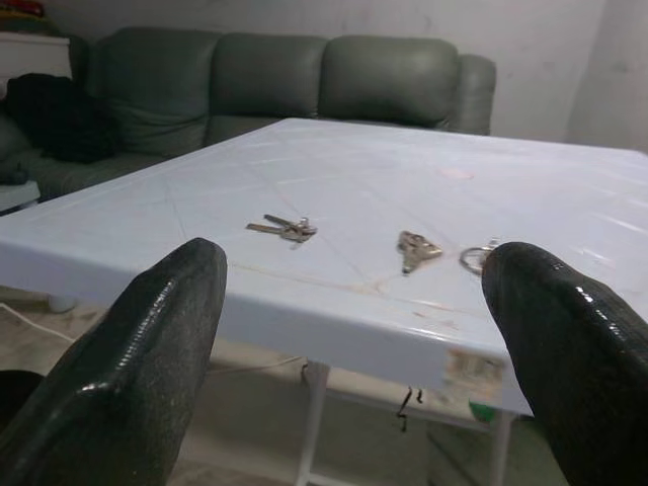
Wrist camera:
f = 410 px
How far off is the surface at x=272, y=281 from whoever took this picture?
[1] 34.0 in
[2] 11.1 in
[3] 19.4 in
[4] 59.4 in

2

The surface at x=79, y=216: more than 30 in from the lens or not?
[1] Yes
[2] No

2

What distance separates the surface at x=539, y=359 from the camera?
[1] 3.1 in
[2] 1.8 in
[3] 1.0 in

1

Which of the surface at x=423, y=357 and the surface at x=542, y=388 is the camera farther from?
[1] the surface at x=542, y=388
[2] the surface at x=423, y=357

2

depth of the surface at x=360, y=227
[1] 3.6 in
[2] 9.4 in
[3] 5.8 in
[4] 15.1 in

4

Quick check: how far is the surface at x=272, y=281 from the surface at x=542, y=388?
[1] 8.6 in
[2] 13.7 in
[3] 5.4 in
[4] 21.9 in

1

